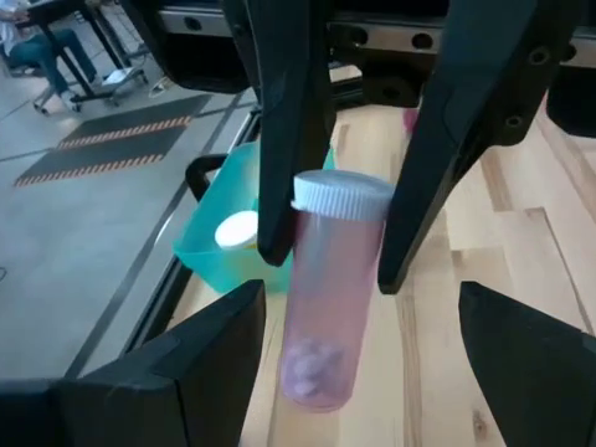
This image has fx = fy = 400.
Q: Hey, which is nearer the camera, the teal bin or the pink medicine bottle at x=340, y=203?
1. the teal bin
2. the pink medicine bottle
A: 2
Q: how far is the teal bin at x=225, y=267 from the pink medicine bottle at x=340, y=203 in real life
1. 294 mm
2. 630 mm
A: 1
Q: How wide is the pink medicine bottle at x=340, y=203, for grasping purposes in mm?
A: 20 mm
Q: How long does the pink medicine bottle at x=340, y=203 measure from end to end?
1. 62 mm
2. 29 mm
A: 1
